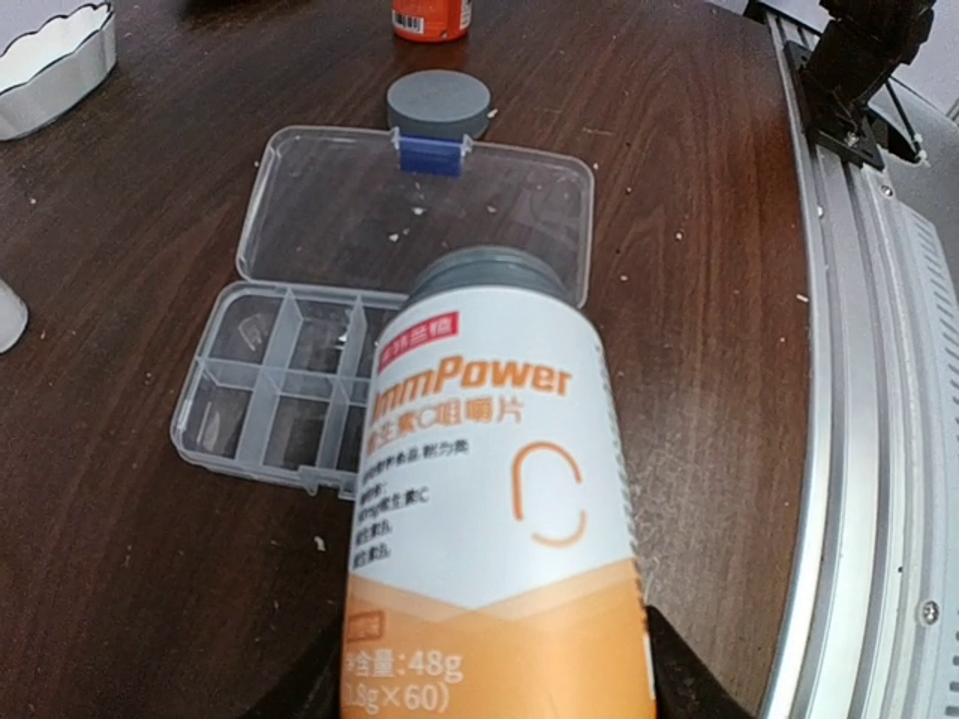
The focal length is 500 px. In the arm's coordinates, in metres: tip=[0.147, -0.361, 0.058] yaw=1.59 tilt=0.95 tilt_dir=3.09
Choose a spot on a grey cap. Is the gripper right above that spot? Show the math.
Grey cap: pixel (435, 104)
Where the gripper would land: (498, 636)
Gap right in the picture ~ -0.029 m
Gap up in the picture ~ 0.221 m
Picture right, in the arm's axes = (cos(yaw), sin(yaw)) = (cos(1.59), sin(1.59)) = (-0.019, 1.000)
Picture up, in the arm's axes = (-sin(yaw), cos(yaw)) = (-1.000, -0.019)
Move = gap right * picture right + gap up * picture up = -0.029 * (-0.019, 1.000) + 0.221 * (-1.000, -0.019) = (-0.220, -0.033) m
New position = tip + move = (0.147, -0.361) + (-0.220, -0.033) = (-0.073, -0.394) m
Length of the move = sqrt((-0.220)**2 + (-0.033)**2) = 0.222 m
Lined up (within 0.02 m)? 0.222 >= 0.02, so no
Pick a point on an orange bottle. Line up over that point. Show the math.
Orange bottle: pixel (421, 21)
Where the gripper would land: (498, 636)
Gap right in the picture ~ -0.047 m
Gap up in the picture ~ 0.326 m
Picture right, in the arm's axes = (cos(yaw), sin(yaw)) = (cos(1.59), sin(1.59)) = (-0.019, 1.000)
Picture up, in the arm's axes = (-sin(yaw), cos(yaw)) = (-1.000, -0.019)
Move = gap right * picture right + gap up * picture up = -0.047 * (-0.019, 1.000) + 0.326 * (-1.000, -0.019) = (-0.325, -0.053) m
New position = tip + move = (0.147, -0.361) + (-0.325, -0.053) = (-0.178, -0.414) m
Length of the move = sqrt((-0.325)**2 + (-0.053)**2) = 0.329 m
Lined up before moving (within 0.02 m)? 0.329 >= 0.02, so no
